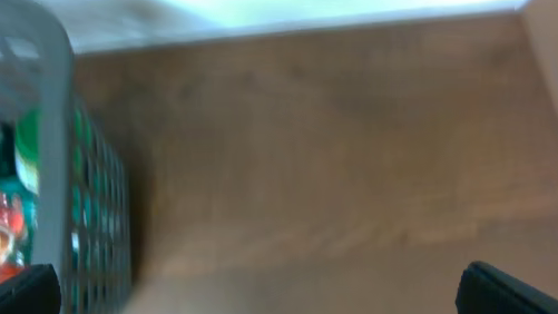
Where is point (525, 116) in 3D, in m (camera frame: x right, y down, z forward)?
(0.365, -0.060, 0.551)

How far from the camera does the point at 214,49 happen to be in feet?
1.839

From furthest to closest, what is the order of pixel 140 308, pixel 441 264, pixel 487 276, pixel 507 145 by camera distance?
pixel 507 145 → pixel 441 264 → pixel 140 308 → pixel 487 276

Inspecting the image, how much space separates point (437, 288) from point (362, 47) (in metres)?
0.364

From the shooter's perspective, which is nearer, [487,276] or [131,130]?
[487,276]

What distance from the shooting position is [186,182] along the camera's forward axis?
49.6 cm

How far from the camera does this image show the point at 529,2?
58.8 cm

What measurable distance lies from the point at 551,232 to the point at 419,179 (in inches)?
7.37

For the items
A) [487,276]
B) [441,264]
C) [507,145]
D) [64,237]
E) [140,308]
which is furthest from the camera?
[507,145]

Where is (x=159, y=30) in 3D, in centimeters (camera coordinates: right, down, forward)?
(-18.1, -19.1, 54.2)

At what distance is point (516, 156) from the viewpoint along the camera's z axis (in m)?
0.532

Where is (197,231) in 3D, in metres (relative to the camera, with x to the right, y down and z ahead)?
(-0.109, 0.099, 0.477)

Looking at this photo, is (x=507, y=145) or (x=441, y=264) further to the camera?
(x=507, y=145)

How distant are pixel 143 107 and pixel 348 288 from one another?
383mm

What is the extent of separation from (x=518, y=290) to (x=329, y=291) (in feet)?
1.355

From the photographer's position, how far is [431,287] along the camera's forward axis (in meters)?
0.471

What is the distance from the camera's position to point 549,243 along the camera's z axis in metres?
0.496

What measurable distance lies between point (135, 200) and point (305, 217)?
0.233 metres

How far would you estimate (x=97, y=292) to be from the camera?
301 millimetres

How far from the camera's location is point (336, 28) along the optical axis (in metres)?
0.581

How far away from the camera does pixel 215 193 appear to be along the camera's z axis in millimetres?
493

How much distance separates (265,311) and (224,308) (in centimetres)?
5.2

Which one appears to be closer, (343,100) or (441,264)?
(441,264)
